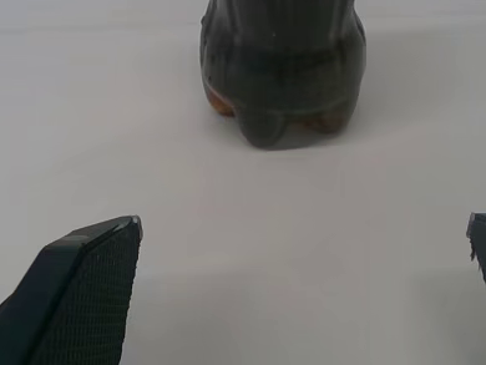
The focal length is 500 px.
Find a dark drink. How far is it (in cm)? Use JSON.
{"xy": [283, 36], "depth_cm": 15.4}
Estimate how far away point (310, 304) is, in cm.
13.4
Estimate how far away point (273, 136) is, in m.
0.18
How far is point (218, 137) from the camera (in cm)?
19.3
